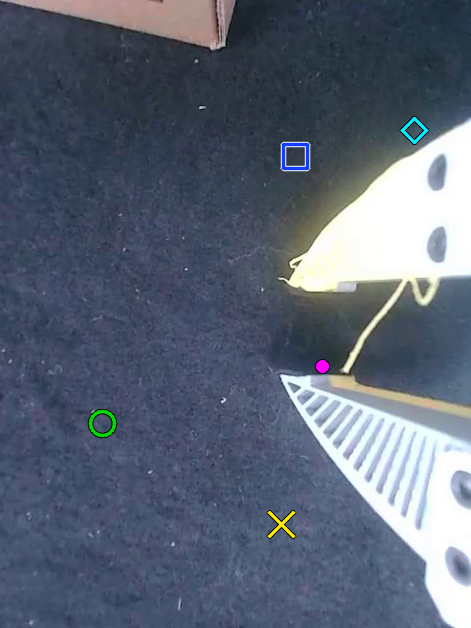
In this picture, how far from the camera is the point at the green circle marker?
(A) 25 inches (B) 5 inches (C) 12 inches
B
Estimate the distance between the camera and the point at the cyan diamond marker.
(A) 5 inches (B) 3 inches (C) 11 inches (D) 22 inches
A
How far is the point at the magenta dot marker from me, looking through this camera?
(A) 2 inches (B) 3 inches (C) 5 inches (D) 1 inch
C
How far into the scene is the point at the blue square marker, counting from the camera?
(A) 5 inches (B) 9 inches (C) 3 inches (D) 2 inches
A
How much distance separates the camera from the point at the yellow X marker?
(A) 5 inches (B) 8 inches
A
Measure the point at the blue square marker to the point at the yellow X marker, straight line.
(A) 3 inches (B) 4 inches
B
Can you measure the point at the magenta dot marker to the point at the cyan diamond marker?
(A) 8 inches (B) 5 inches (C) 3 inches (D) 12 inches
C
